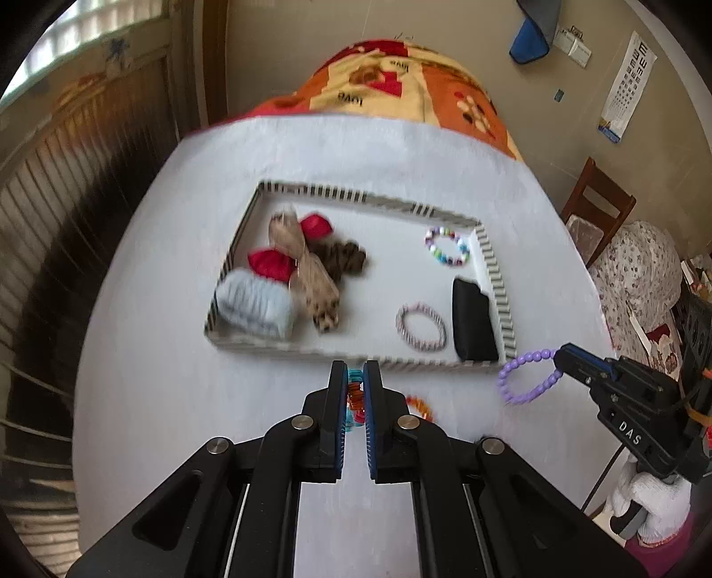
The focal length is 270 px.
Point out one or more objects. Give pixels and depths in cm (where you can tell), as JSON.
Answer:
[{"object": "wooden chair", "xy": [596, 200]}, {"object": "multicoloured flower-bead bracelet", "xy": [354, 394]}, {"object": "patterned blanket", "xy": [401, 89], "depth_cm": 44.9}, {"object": "striped tray", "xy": [365, 198], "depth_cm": 36.0}]

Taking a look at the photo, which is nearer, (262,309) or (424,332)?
(262,309)

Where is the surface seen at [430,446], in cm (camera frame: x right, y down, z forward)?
(2.1, 4.2, 6.7)

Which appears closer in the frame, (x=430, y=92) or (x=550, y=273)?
(x=550, y=273)

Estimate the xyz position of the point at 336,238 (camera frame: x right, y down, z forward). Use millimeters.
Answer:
(-26, -78, 348)

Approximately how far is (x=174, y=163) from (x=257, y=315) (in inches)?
14.41

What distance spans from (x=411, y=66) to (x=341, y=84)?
23.9 cm

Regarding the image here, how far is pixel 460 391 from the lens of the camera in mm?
276

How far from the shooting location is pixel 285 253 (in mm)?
288

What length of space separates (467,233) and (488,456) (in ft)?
1.295

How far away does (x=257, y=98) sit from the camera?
0.623 m

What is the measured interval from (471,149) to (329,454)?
22.71 inches

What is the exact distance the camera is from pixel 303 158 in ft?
1.306

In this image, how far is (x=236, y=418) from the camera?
0.222 m

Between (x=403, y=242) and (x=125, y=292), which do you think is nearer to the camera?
(x=125, y=292)

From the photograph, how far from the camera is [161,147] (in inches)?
17.44

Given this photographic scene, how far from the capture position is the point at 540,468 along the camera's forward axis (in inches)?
9.41

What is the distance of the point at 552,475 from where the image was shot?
23.6 cm
